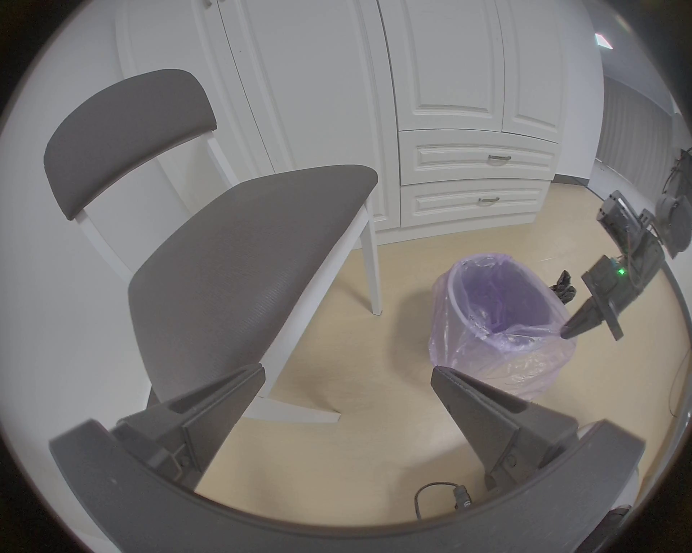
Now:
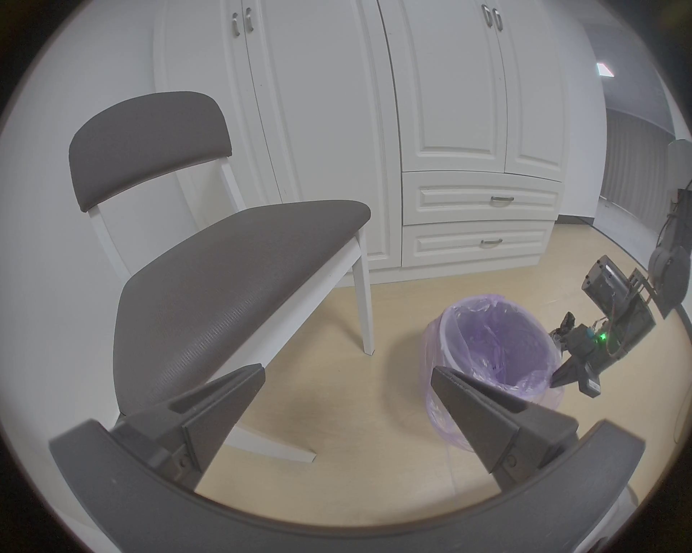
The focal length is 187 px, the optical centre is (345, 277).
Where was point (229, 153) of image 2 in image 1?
[214, 127]
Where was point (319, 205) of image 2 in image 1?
[324, 172]
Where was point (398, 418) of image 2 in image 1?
[411, 371]
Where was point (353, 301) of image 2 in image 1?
[355, 265]
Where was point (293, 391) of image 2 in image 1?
[310, 357]
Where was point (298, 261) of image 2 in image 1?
[324, 233]
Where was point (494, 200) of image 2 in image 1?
[491, 159]
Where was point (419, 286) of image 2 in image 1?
[419, 245]
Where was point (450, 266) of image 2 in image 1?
[448, 224]
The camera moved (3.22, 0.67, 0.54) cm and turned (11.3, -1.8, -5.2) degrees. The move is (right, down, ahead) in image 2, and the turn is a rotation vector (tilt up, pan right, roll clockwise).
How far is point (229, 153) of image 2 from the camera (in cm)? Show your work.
Same point in image 1: (214, 127)
Lens distortion: too large to triangulate
Depth ≈ 38.4 cm
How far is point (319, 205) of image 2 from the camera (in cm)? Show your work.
Same point in image 1: (324, 172)
Lens distortion: too large to triangulate
Depth ≈ 31.3 cm
